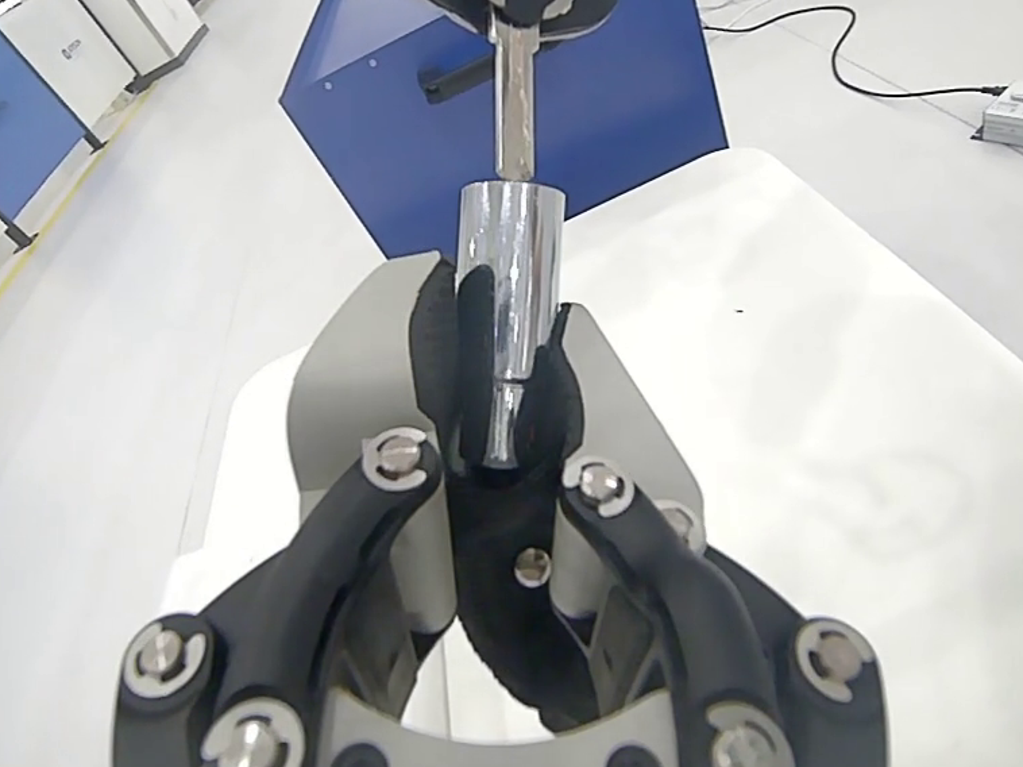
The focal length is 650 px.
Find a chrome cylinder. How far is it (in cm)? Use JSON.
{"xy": [510, 223], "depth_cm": 11.9}
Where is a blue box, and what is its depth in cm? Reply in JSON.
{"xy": [625, 95], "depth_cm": 65.2}
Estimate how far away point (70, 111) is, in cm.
476.5
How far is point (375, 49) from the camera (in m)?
0.614
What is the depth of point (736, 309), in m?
0.493
